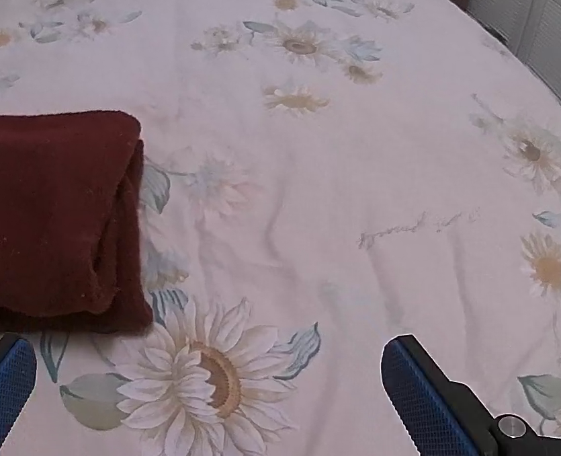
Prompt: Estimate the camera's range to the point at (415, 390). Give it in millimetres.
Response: 92

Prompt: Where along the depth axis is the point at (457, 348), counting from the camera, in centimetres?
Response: 31.5

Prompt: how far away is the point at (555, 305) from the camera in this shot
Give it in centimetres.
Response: 34.5

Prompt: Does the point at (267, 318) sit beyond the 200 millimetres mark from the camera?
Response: Yep

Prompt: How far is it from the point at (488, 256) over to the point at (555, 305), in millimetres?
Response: 92

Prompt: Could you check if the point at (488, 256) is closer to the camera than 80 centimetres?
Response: Yep

